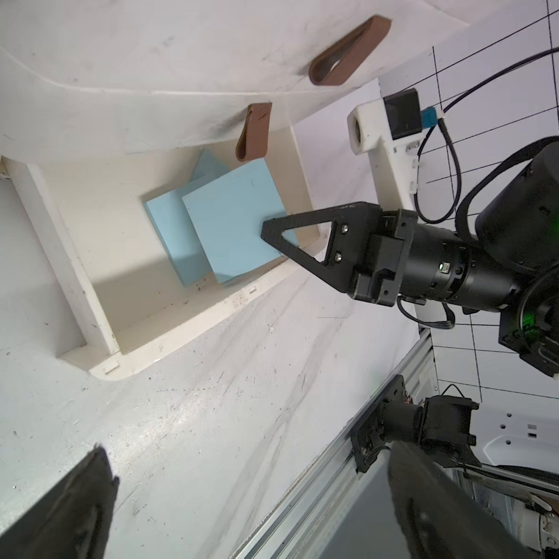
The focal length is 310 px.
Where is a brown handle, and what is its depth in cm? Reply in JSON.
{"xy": [333, 66], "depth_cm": 15.6}
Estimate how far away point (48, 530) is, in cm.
6.4
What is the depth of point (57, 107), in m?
0.12
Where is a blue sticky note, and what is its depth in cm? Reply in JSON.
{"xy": [230, 206], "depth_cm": 24.1}
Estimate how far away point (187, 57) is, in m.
0.11
